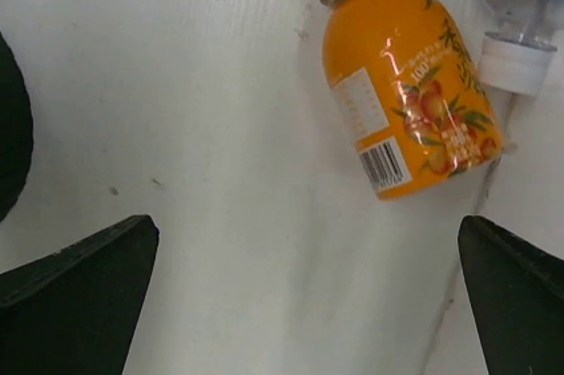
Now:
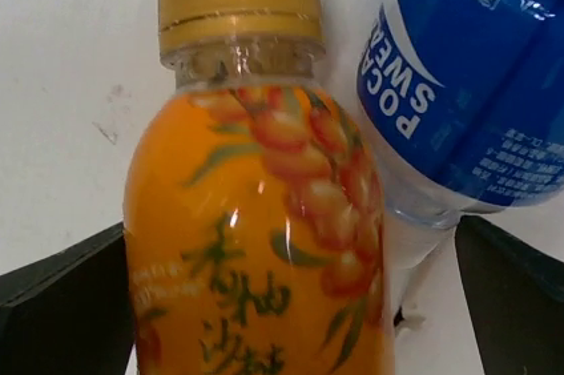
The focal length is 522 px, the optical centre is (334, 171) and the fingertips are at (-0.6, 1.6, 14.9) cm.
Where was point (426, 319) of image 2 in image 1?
[517, 146]
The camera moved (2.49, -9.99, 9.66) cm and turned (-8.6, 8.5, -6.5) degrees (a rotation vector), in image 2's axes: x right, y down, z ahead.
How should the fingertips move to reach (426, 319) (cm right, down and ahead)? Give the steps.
Same point in image 1: (517, 146)
Lens distortion: small
Without the rotation = (517, 146) rotated by (8.6, -8.5, 6.5) degrees = (442, 85)
Parallax in y = 85 - 319 = -234 px
Pixels from centre = 85 - 171 = -86 px
Depth = (focal length × move down - pixels from centre × move ahead) / parallax = (522 × (-9.99) - (-86) × 9.66) / (-234) = (-5214.78 - (-830.76)) / (-234) = -4384.02 / (-234) = 18.7 cm
Right of the camera = (x - centre x) × depth / focal length = (426 - 334) × 18.7 / 522 = 3.3 cm
Down from the camera = (y - centre y) × depth / focal length = (319 - 171) × 18.7 / 522 = 5.3 cm
Offset = (right, down, depth) - fingertips = (3.3, 5.3, 18.7) - (-0.6, 1.6, 14.9) = (3.9, 3.7, 3.8) cm
Between the fingers? no
